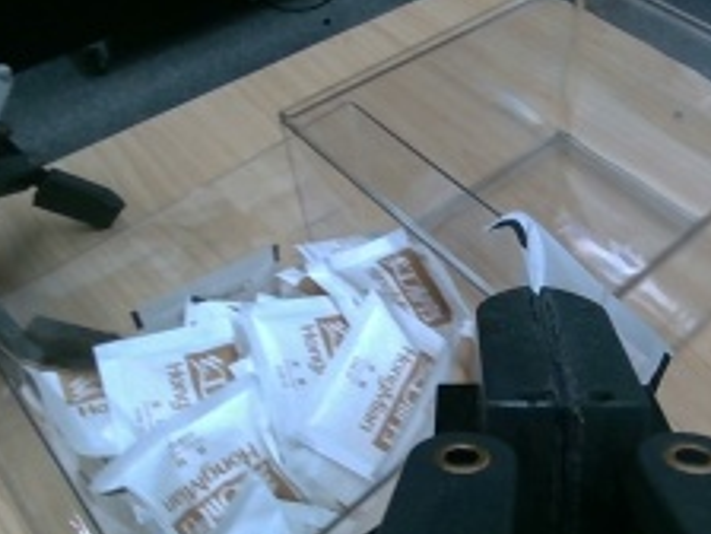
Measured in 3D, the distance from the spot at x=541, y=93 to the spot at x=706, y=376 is 8 inches.
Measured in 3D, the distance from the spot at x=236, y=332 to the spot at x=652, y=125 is 10 inches.
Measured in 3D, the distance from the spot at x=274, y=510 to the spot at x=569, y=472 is 7 inches.
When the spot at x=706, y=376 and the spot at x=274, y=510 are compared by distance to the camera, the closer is the spot at x=274, y=510.
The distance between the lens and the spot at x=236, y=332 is 11 inches.
